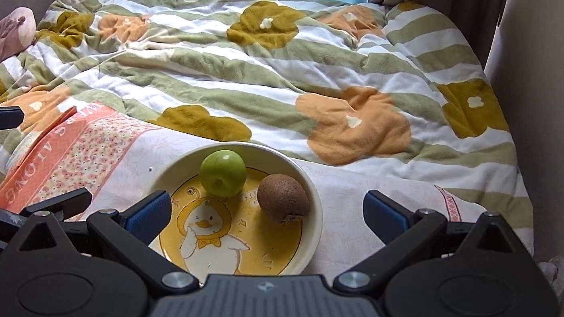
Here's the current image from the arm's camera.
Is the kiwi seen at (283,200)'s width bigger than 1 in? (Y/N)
Y
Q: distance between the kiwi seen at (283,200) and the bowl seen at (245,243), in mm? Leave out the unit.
65
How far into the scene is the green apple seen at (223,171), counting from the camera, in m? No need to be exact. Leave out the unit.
0.33
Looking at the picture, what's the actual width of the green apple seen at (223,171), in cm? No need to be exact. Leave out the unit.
5
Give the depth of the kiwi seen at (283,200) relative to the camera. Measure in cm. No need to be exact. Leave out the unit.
30
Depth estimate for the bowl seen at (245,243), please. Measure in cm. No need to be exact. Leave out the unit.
31
